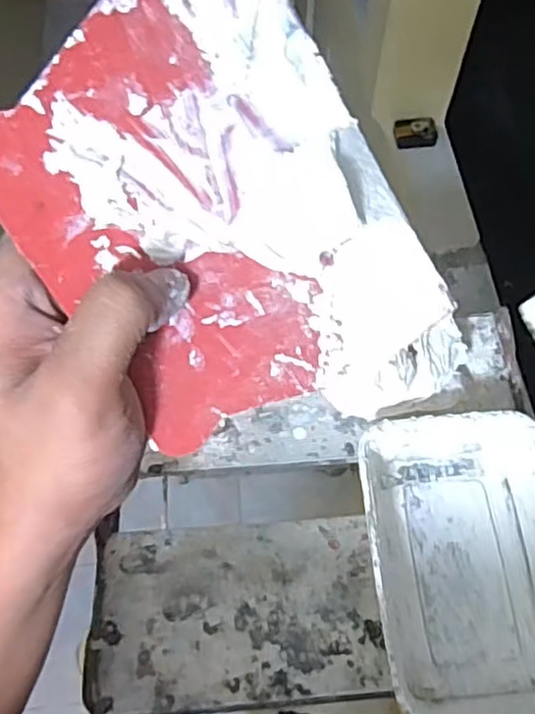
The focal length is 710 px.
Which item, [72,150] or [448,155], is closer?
[72,150]

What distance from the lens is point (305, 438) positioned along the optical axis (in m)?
0.493

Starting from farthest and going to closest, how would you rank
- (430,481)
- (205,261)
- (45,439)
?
1. (430,481)
2. (205,261)
3. (45,439)

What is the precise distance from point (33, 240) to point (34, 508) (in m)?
0.091

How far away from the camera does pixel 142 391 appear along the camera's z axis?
0.258 m

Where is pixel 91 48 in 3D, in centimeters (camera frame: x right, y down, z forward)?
(-6.0, -10.5, 23.8)

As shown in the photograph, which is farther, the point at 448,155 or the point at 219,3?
the point at 448,155

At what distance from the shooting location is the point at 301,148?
0.264 meters

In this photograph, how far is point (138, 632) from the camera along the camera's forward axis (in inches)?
17.24

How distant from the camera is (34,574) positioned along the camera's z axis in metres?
0.270

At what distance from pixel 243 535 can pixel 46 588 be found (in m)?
0.197

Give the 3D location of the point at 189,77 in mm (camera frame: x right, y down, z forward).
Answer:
(-28, -100, 249)

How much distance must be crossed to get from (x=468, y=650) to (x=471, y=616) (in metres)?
0.020

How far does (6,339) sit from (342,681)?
304 millimetres

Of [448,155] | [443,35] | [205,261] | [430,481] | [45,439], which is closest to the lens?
[45,439]

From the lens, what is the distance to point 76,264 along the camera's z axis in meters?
0.245

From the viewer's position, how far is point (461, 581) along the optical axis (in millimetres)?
447

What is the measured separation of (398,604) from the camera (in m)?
0.444

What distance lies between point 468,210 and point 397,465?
3.920 feet

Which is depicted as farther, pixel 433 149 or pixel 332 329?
pixel 433 149

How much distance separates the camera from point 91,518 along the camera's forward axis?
262 millimetres

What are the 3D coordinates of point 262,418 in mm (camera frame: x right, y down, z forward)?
(-3, 43, 499)

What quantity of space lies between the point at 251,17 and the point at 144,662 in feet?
1.182
